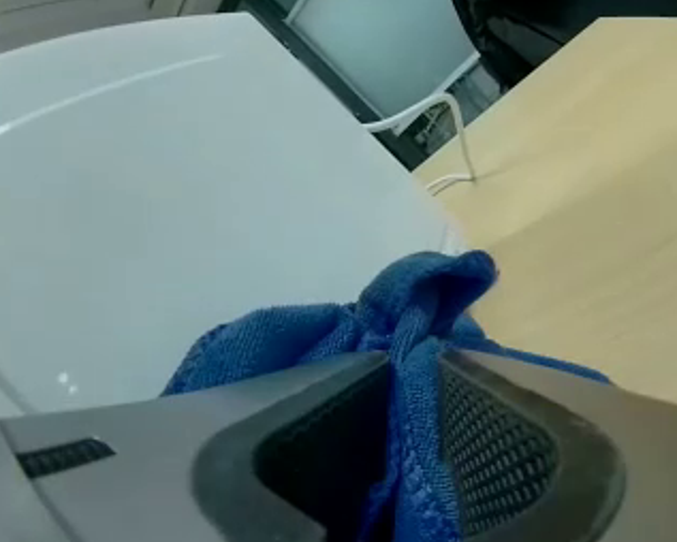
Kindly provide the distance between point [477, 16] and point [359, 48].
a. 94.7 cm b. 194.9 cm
b. 194.9 cm
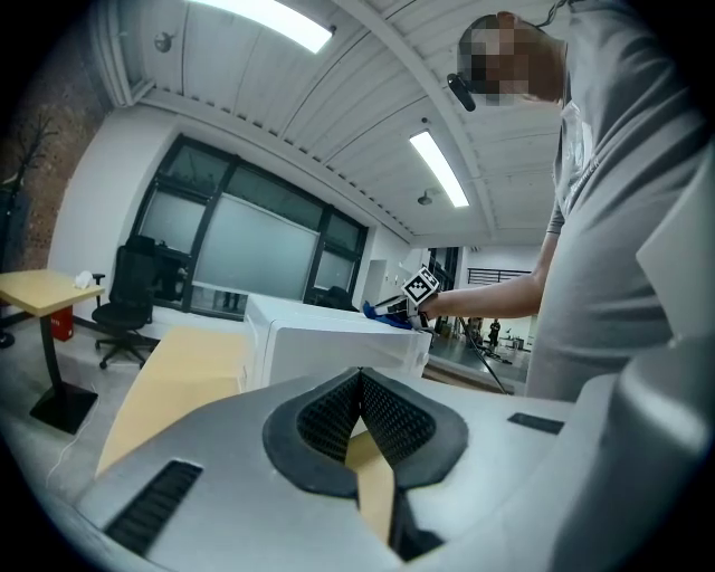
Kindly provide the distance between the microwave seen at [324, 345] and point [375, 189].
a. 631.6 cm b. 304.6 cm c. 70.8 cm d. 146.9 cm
b. 304.6 cm
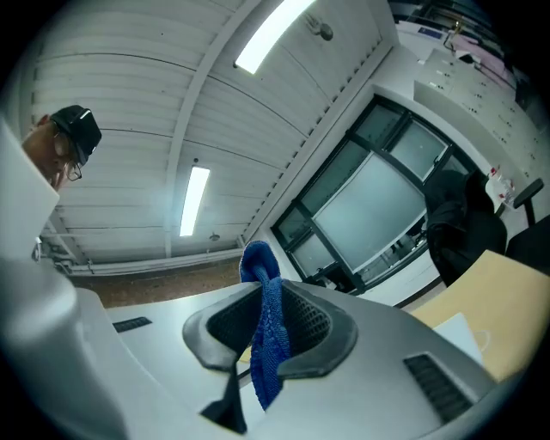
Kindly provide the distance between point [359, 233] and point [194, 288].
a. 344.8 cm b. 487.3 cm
a. 344.8 cm
